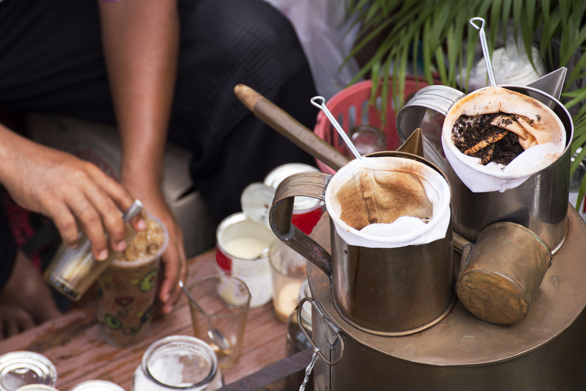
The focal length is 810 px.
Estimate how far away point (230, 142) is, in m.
1.421
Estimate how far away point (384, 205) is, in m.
0.713
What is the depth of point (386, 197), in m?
0.709
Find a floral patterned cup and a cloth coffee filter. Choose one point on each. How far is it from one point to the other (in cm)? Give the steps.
Floral patterned cup: pixel (128, 297), depth ≈ 103.1 cm
Cloth coffee filter: pixel (521, 123), depth ≈ 72.0 cm
Offset across the image ≈ 45.9 cm
Depth offset = 103.1 − 72.0 = 31.1 cm
Distance = √(offset across the image² + depth offset²) = √(45.9² + 31.1²) = 55.4 cm
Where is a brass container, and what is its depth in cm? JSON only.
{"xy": [373, 271], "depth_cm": 68.4}
